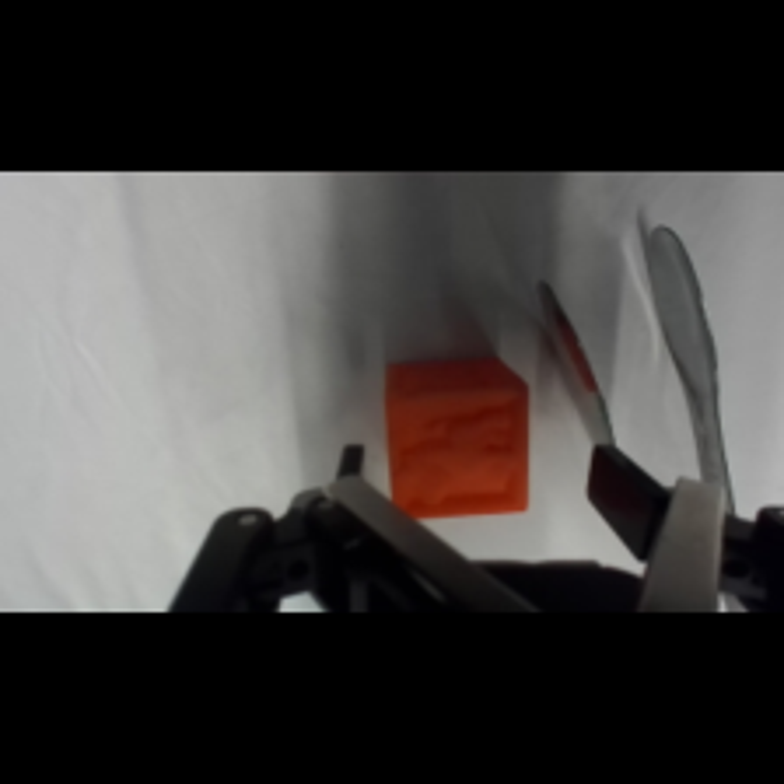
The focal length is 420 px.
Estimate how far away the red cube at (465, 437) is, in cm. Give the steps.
Actual span ≈ 5.4 cm
Edge pixels: (390, 437), (526, 437)
Apparent span = 526 - 390 = 136 px
Distance from the camera = focal length * actual span / apparent span = 420 * 5.4 / 136 = 16.7 cm
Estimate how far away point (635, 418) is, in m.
0.218
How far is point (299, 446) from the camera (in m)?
0.220
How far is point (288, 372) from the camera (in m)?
0.211
